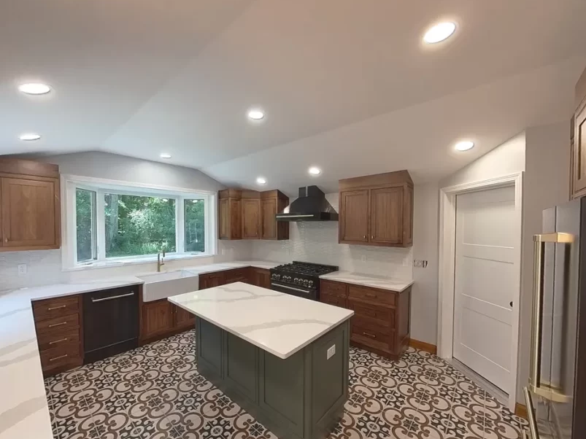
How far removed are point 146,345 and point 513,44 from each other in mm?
4480

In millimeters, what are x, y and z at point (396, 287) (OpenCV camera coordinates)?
(1220, 835, 3367)

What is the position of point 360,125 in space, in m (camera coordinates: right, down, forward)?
(0.62, -0.88, 2.69)

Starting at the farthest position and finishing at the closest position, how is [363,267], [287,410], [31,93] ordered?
[363,267]
[287,410]
[31,93]

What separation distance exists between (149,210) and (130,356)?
2.23 m

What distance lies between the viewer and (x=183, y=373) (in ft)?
9.31

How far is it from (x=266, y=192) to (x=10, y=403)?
427 cm

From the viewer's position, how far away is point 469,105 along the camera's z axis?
2.19m

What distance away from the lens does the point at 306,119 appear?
101 inches

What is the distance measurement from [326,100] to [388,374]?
9.44 feet

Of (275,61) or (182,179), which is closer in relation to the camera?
(275,61)

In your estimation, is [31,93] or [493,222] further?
[493,222]

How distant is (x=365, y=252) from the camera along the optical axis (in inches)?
165

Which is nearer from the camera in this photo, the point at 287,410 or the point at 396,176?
the point at 287,410

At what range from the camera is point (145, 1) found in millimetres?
1048

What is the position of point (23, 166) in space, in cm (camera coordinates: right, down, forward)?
(-277, -54, 256)

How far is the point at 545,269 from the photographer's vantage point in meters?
1.34

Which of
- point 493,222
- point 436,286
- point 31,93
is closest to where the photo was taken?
point 31,93

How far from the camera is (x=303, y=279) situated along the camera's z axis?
4044 mm

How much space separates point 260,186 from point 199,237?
5.00 feet

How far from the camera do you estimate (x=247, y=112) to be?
7.86ft

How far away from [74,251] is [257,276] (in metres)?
2.80

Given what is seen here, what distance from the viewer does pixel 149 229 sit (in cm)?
428
